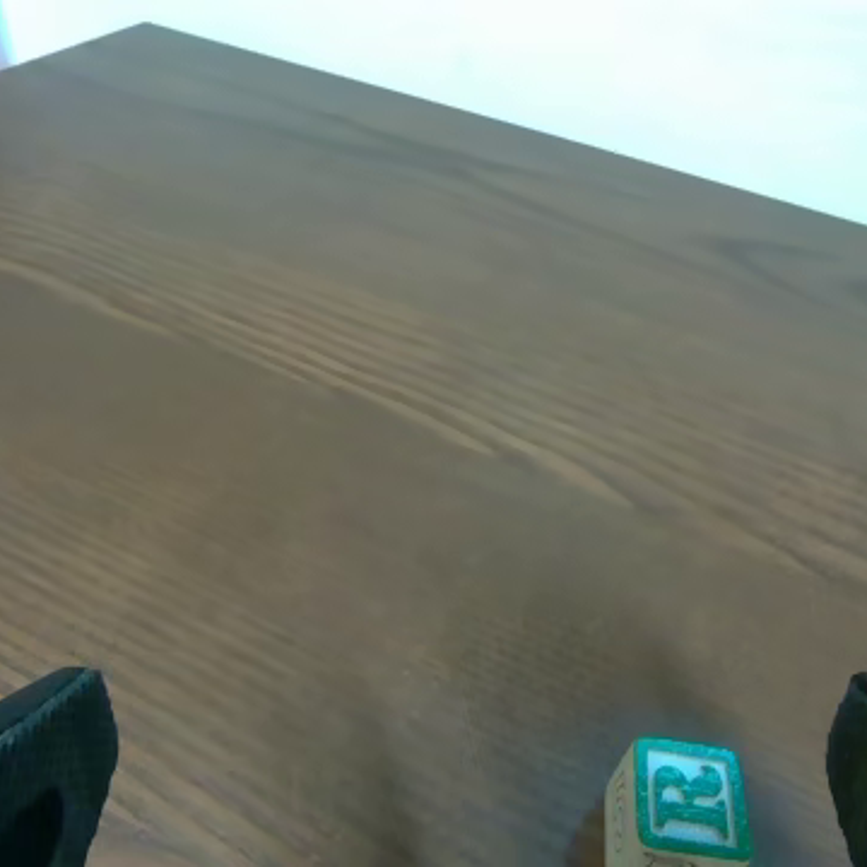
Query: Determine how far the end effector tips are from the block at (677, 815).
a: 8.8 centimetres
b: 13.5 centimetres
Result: b: 13.5 centimetres
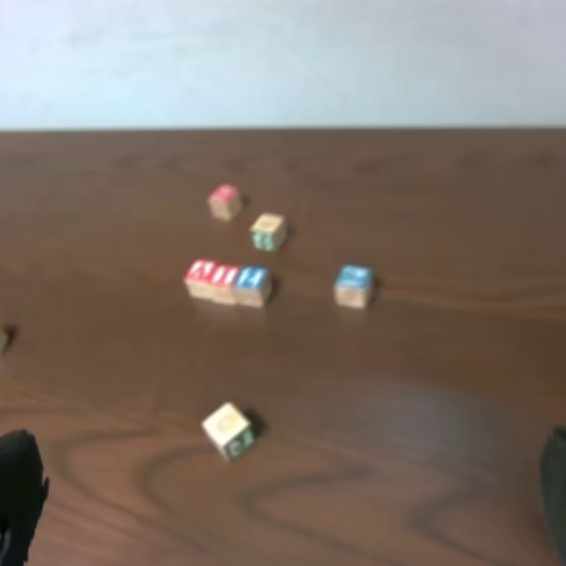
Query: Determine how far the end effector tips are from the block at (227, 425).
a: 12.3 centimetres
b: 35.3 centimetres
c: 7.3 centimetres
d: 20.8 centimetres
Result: b: 35.3 centimetres
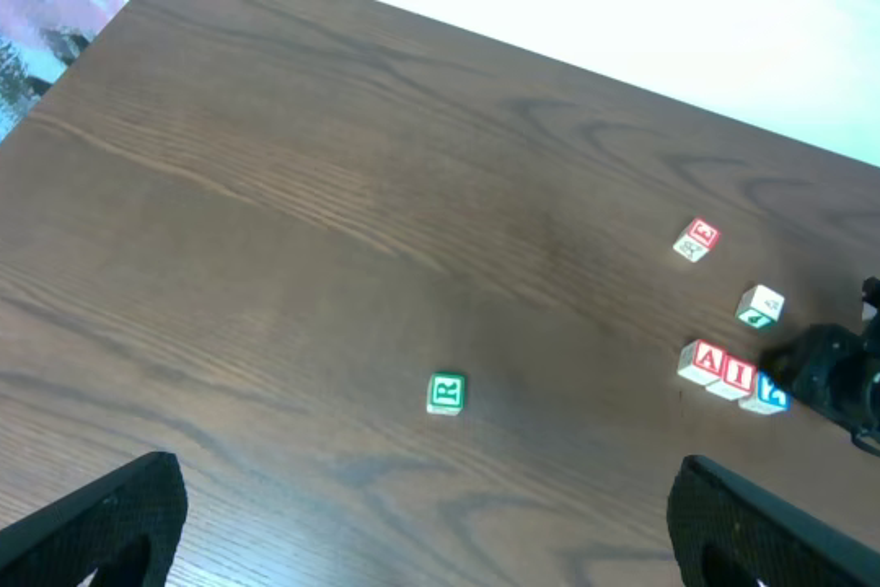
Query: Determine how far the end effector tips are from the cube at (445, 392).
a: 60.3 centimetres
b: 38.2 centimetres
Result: b: 38.2 centimetres
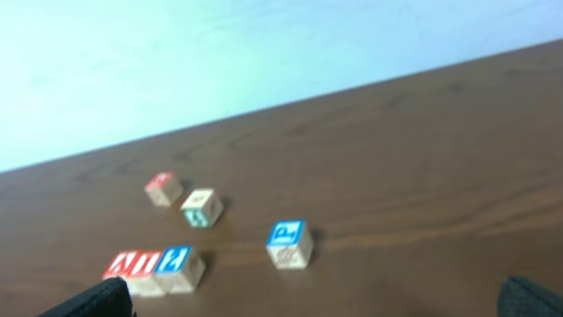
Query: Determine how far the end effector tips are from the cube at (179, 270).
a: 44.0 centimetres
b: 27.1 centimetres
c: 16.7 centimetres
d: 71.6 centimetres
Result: b: 27.1 centimetres
